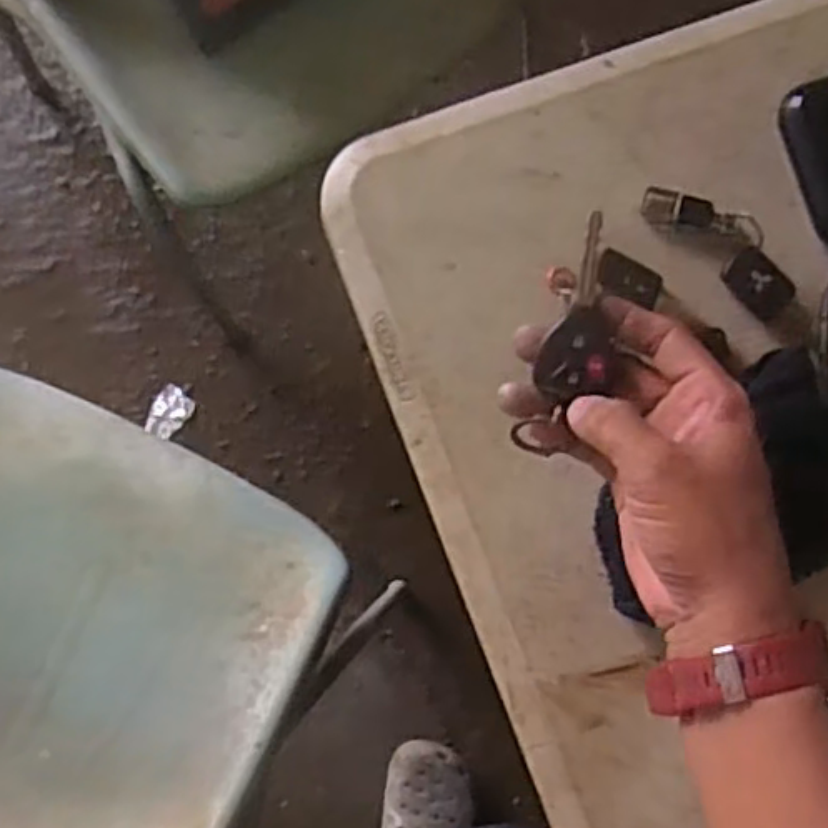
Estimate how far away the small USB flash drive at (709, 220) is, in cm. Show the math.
Edge pixels: (639, 205), (760, 227)
True size ≈ 8.3 cm
Size in the image = √((760 - 639)² + (227 - 205)²) = 123 px
Focal length ≈ 1010 px
Distance from the camera = focal length · true size / size in the image = 1010 · 8.3 / 123 = 68.2 cm
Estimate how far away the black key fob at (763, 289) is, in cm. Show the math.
Edge pixels: (731, 257), (786, 312)
True size ≈ 5.2 cm
Size in the image = √((786 - 731)² + (312 - 257)²) = 78 px
Distance from the camera = focal length · true size / size in the image = 1010 · 5.2 / 78 = 67.3 cm
